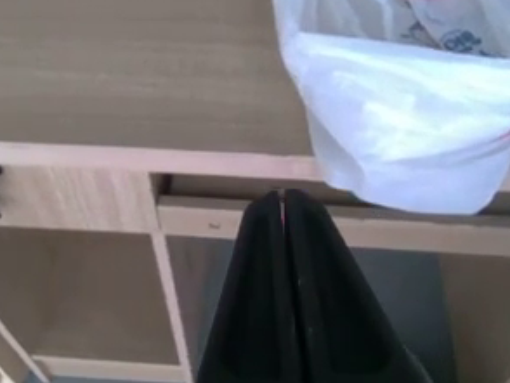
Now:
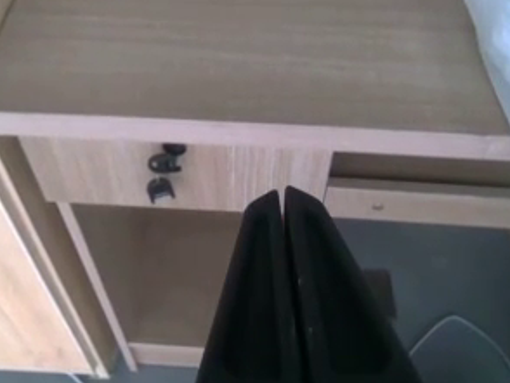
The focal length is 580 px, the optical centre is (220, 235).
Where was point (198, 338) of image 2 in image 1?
[103, 350]
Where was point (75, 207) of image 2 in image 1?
out of view
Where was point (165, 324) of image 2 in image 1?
[70, 337]
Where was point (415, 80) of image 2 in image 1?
[229, 98]
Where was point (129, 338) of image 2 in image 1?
[30, 351]
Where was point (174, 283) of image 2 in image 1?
[83, 294]
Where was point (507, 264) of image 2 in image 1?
[431, 273]
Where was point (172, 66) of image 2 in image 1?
out of view
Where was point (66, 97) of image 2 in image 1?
out of view
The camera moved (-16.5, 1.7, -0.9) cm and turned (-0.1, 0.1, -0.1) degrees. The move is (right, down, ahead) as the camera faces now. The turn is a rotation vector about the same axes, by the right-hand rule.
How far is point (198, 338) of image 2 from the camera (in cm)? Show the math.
Same point in image 1: (103, 350)
Lens distortion: small
Corrected for the turn = (103, 350) rotated by (0.1, -0.1, 0.1) degrees = (102, 349)
Shift in x = 102 - 198 = -96 px
Pixels from centre = 102 - 220 = -118 px
Depth = (focal length * move right - pixels from centre * move ahead) / shift = (580 * (-16.5) - (-118) * (-0.9)) / (-96) = (-9570 - 106.2) / (-96) = -9676.2 / (-96) = 100.8 cm
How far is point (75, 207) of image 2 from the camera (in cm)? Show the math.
Same point in image 1: out of view, so can't triangulate
Depth ~ 66.9 cm
